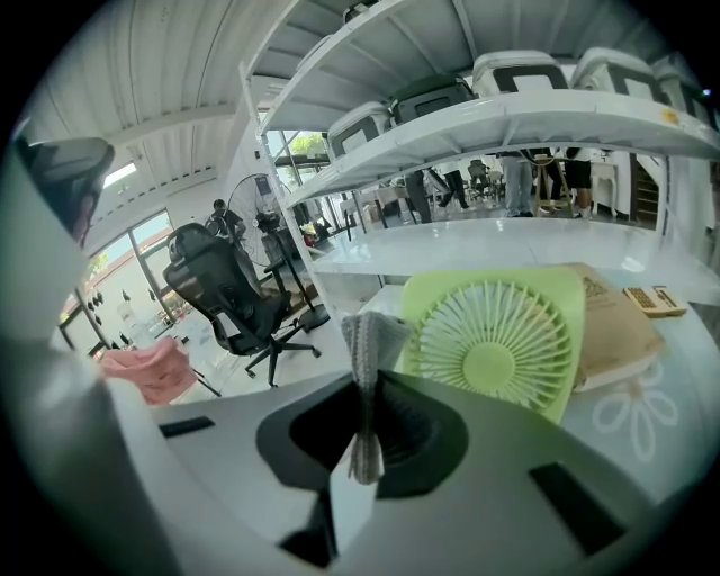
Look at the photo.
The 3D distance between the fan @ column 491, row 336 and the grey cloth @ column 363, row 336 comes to 8.5cm.
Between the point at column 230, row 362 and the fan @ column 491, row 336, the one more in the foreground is the fan @ column 491, row 336.
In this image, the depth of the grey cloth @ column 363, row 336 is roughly 9.8cm.
